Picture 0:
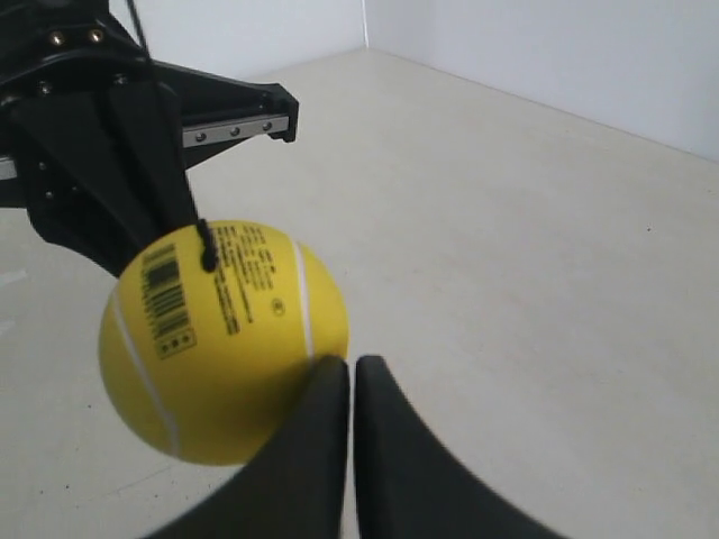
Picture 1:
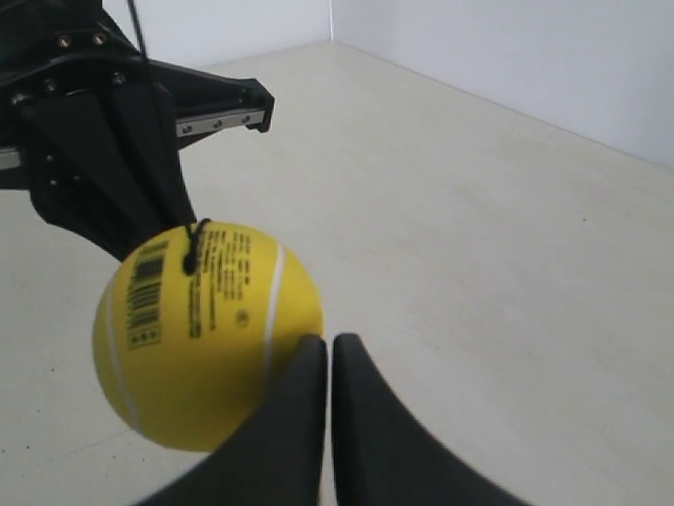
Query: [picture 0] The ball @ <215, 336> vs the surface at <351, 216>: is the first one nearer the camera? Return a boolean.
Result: true
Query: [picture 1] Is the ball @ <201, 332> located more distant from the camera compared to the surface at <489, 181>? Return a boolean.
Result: false
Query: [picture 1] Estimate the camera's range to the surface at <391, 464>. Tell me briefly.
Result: Around 6.8 cm.
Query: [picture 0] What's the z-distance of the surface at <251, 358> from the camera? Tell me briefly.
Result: It's roughly 10.8 cm from the lens.
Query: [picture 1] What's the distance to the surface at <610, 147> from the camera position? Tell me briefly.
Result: Estimated at 55.3 cm.
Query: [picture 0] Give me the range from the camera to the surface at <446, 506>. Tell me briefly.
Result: Roughly 6.5 cm.
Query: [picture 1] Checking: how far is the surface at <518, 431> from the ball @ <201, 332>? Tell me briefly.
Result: I get 22.3 cm.
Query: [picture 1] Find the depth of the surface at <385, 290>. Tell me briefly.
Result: Close to 37.4 cm.
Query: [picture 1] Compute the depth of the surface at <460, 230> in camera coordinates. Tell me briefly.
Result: It's 43.8 cm away.
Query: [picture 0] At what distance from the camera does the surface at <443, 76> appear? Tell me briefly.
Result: Estimated at 80.8 cm.
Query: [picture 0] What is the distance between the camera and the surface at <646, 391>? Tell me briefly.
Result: I'd estimate 30.1 cm.
